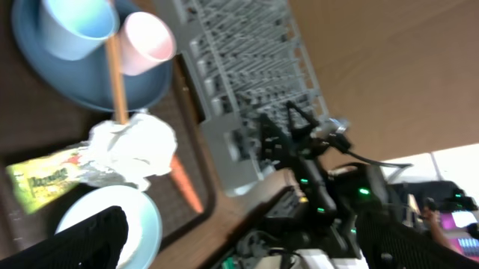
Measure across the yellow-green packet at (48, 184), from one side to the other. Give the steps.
Real size ≈ 5.0 cm
Edge pixels: (41, 157), (53, 199)
Apparent size = √((53 - 41)² + (199 - 157)²) = 44 px
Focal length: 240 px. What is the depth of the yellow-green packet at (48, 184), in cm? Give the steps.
Depth = focal length · real size / apparent size = 240 · 5.0 / 44 = 27.3 cm
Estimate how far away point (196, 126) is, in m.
0.498
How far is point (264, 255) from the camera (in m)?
0.507
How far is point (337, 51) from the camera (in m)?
0.892
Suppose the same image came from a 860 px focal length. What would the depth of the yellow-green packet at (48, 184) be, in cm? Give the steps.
Depth = focal length · real size / apparent size = 860 · 5.0 / 44 = 97.7 cm
